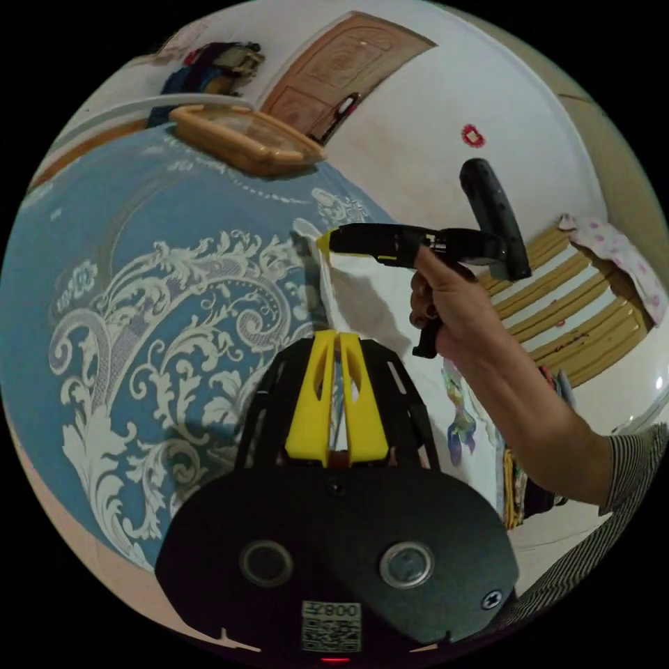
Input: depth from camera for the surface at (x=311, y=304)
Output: around 31.0 centimetres
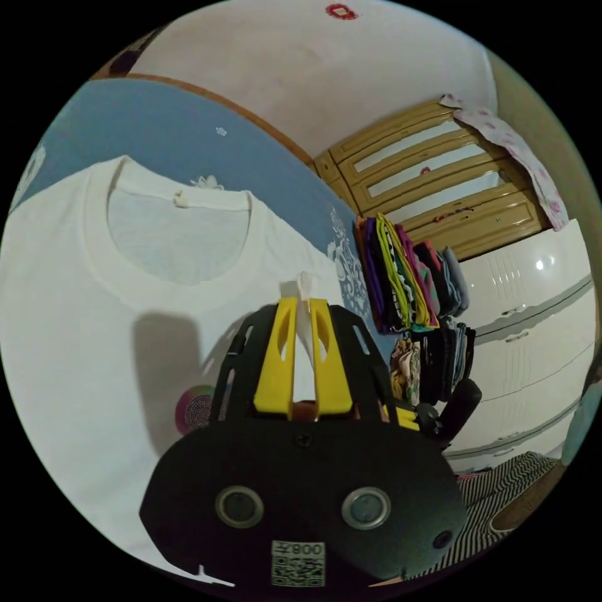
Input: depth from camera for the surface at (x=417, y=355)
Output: around 75.6 centimetres
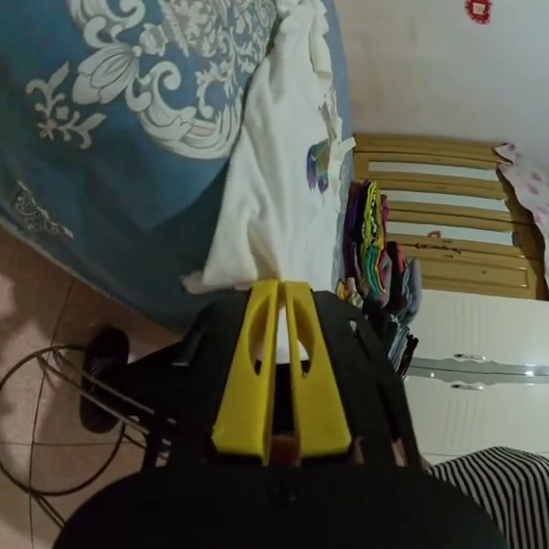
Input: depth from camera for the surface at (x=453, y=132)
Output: around 251.4 centimetres
